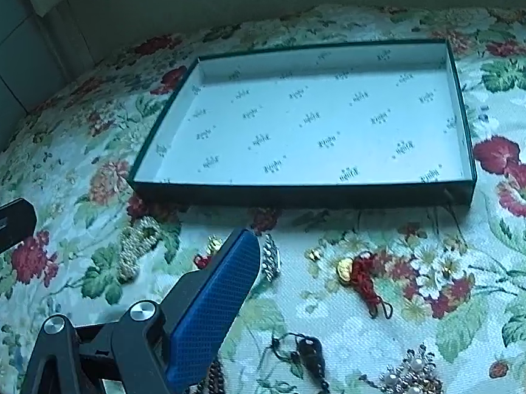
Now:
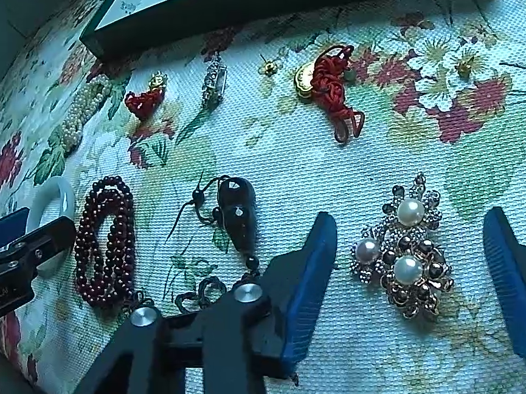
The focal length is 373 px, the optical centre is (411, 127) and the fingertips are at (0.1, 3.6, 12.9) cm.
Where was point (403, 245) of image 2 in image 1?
[413, 380]
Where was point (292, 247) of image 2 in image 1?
[348, 376]
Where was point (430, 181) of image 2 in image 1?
[427, 341]
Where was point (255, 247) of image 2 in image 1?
[324, 376]
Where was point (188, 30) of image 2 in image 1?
[232, 202]
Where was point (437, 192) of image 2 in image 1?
[432, 352]
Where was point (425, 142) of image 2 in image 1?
[423, 317]
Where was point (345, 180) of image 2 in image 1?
[377, 339]
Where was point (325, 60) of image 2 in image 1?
[359, 261]
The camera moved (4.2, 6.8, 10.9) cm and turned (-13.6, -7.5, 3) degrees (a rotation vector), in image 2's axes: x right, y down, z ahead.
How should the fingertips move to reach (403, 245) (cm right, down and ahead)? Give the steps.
Match in image 1: (413, 380)
Lens distortion: too large to triangulate
Depth by eye ≈ 11.7 cm
Right of the camera ≈ -0.2 cm
Down from the camera ≈ 3.9 cm
From the fingertips = (right, down, depth) - fingertips = (-0.2, 3.9, 11.7) - (0.1, 3.6, 12.9) = (-0.3, 0.3, -1.2) cm
Between the fingers? yes
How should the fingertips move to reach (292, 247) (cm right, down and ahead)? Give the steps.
Match in image 1: (348, 376)
Lens distortion: large, but it has little effect on this depth
With the camera's turn undone = (348, 376) rotated by (13.6, 7.5, -3) degrees = (411, 263)
Shift in x = 411 - 292 = 119 px
Pixels from centre = 411 - 411 = 0 px
Depth = (focal length · move right - pixels from centre · move ahead) / shift = (373 · 4.2 - 0 · 10.9) / 119 = (1566.6 - 0) / 119 = 1566.6 / 119 = 13.2 cm
Right of the camera ≈ -4.5 cm
Down from the camera ≈ 4.6 cm
From the fingertips = (right, down, depth) - fingertips = (-4.5, 4.6, 13.2) - (0.1, 3.6, 12.9) = (-4.6, 1.0, 0.3) cm
Between the fingers? maybe
